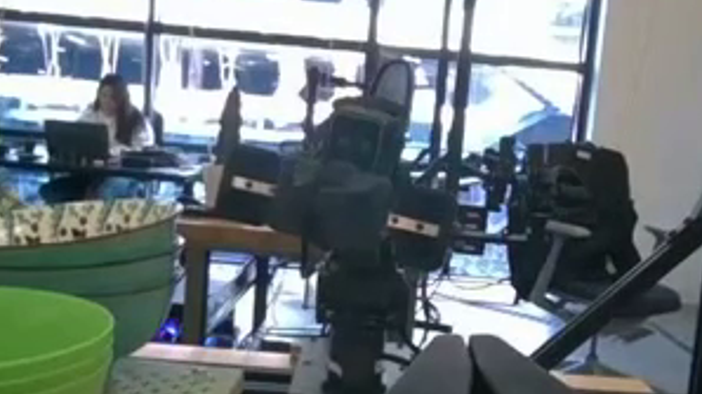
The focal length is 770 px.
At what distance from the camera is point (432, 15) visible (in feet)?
13.724

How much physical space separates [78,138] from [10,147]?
0.484m

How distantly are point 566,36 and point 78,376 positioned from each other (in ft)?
13.724

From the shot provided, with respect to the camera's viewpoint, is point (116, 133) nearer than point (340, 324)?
No

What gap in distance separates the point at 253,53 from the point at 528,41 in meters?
1.502

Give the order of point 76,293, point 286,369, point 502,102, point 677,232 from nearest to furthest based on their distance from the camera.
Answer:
point 76,293, point 677,232, point 286,369, point 502,102

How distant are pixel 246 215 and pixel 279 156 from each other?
0.179 feet

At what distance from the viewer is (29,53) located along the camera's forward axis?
4.309m

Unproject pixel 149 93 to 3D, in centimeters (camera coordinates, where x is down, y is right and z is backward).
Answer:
(-56.0, -109.1, -428.1)

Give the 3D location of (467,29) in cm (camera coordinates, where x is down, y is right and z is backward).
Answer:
(-90.2, 63.6, -415.8)

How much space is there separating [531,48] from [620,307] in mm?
3575

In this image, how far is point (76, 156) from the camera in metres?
4.120

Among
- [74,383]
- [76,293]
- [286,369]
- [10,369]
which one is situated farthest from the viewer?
[286,369]

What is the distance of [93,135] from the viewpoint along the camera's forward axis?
162.63 inches

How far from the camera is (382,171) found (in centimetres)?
62.6

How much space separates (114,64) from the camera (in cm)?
428.7

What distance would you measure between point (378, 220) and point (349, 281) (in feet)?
0.547

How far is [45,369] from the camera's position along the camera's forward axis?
0.259 metres

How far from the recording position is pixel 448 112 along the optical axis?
4.183m

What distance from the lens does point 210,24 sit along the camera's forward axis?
4250mm

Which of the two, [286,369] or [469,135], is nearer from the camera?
[286,369]

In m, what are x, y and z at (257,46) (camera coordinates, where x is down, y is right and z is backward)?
(-0.813, -0.498, -4.243)

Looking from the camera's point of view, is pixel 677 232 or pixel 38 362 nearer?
pixel 38 362
